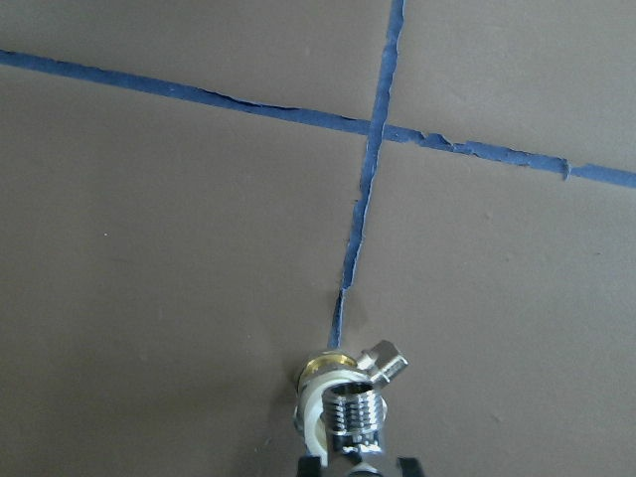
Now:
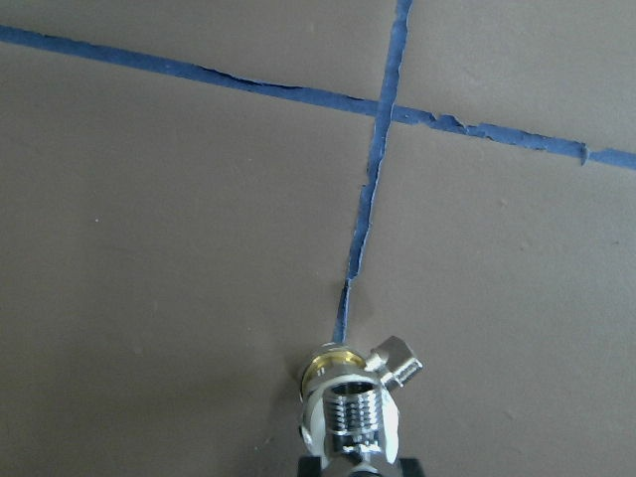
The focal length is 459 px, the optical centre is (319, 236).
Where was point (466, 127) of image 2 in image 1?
[453, 145]
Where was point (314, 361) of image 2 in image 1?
[309, 363]
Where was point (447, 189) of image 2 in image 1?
[436, 203]
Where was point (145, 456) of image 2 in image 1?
[151, 457]
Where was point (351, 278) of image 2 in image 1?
[345, 288]
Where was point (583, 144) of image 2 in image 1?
[565, 160]
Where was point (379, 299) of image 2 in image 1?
[371, 308]
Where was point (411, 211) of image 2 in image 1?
[402, 224]
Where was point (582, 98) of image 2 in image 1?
[564, 117]
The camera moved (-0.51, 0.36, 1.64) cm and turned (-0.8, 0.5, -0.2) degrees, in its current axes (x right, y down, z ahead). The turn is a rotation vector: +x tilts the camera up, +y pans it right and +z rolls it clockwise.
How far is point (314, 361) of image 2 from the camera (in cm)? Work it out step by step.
Same point in image 1: (309, 363)
Lens distortion: small
Without the rotation = (309, 363) rotated by (0.8, -0.5, 0.2) degrees = (305, 356)
Shift in x = 305 - 314 = -9 px, too small to triangulate
Depth by eye: about 26.4 cm
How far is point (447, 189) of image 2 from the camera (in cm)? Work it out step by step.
Same point in image 1: (436, 203)
Lens distortion: small
Without the rotation = (436, 203) rotated by (0.8, -0.5, 0.2) degrees = (432, 197)
Shift in x = 432 - 447 = -15 px
Pixels from centre = 432 - 319 = 113 px
Depth = (focal length * move right - pixels from centre * move ahead) / shift = (459 * (-0.51) - 113 * 1.64) / (-15) = (-234.09 - 185.32) / (-15) = -419.41 / (-15) = 28.0 cm
